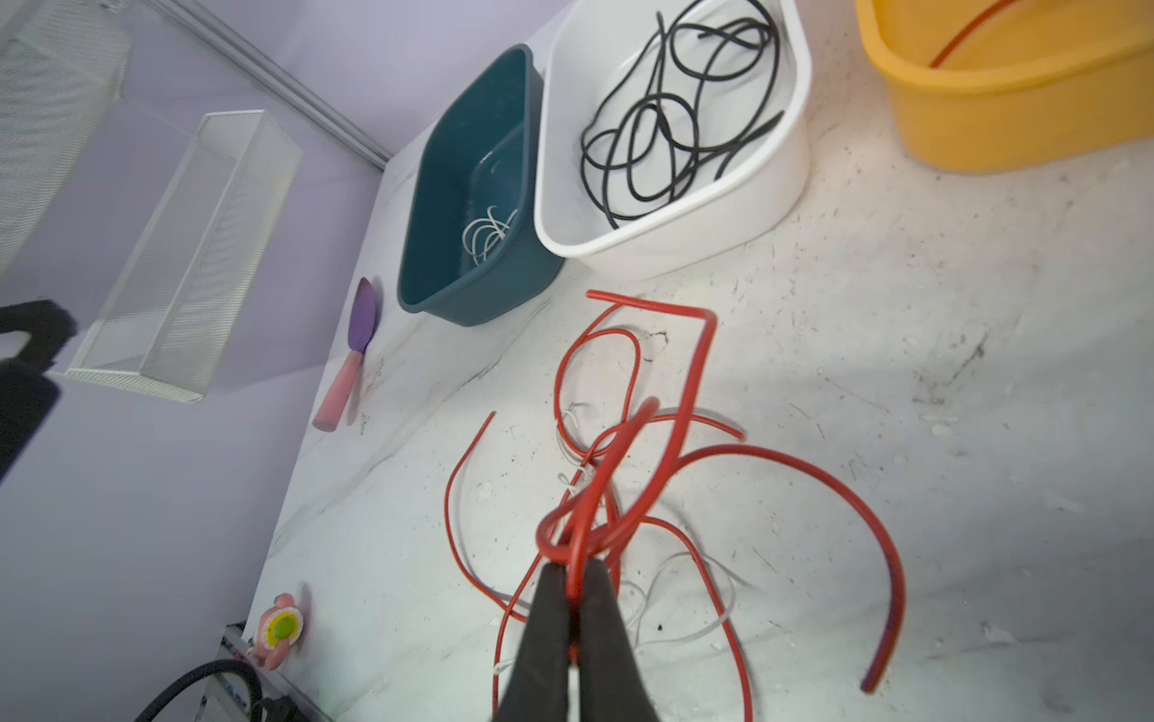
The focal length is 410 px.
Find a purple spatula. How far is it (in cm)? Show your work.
Pixel: (362, 319)
Edges: (325, 431), (373, 288)
Size in pixels = √((373 - 325)² + (431 - 288)²) = 151 px
True size ≈ 18.7 cm
Distance from the camera = focal length · true size / size in pixels = 410 · 18.7 / 151 = 50.8 cm
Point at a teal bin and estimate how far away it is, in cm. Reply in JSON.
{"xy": [478, 161], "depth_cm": 47.5}
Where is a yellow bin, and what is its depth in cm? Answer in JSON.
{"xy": [1040, 91], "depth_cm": 13.1}
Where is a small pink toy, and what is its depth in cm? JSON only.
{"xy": [282, 623], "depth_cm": 38.6}
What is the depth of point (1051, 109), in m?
0.137
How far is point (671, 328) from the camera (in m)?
0.252
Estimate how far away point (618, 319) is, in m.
0.282
